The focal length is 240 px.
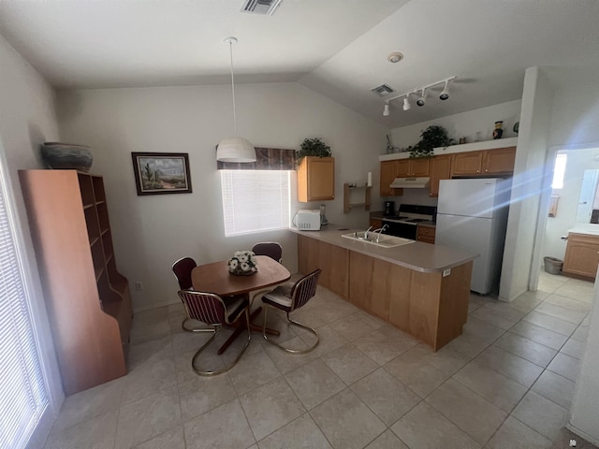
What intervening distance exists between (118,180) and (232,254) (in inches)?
67.2

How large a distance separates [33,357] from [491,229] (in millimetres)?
4674

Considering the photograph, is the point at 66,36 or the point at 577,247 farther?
the point at 577,247

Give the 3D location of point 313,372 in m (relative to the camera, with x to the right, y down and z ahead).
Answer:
(0.12, 1.28, 2.08)

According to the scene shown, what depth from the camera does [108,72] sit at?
232 cm

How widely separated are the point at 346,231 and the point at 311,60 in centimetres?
234

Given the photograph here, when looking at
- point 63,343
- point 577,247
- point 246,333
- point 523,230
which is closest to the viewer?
point 63,343

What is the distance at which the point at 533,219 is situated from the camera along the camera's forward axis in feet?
10.9

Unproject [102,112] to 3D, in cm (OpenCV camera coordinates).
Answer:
(-220, -125, 270)

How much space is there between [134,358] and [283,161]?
9.95ft

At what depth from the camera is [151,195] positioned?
3.02m

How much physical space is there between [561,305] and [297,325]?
11.2ft

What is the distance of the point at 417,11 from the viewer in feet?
7.25

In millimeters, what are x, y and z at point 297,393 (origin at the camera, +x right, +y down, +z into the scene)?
(-18, 1315, 1877)

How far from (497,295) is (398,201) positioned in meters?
2.35

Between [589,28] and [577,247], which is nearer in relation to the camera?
[589,28]

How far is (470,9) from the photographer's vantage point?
2115mm

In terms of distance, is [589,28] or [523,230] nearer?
[589,28]

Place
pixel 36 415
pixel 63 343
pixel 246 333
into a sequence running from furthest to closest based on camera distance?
pixel 246 333 > pixel 63 343 > pixel 36 415

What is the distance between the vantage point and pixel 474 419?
5.38 ft

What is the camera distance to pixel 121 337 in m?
2.08

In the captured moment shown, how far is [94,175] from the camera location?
2371 millimetres

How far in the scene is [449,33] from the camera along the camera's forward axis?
2.40m
